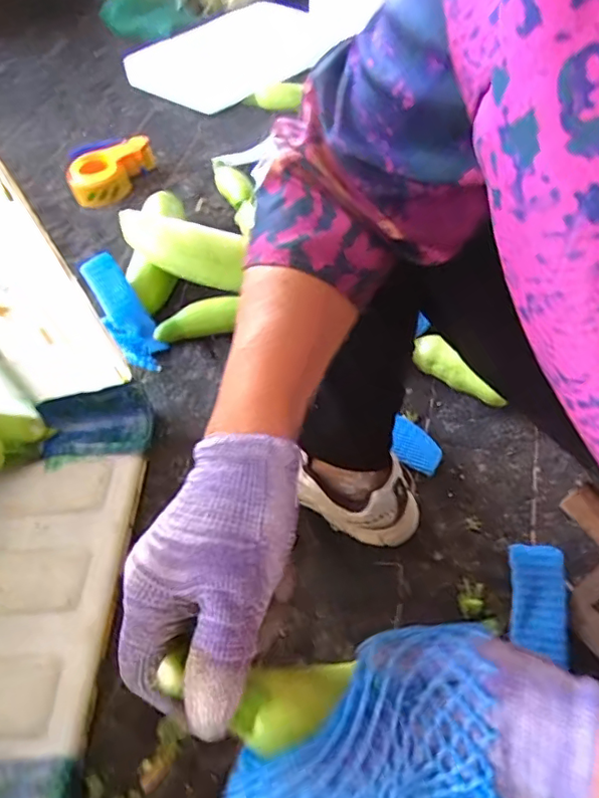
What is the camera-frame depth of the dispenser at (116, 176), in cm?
106.1
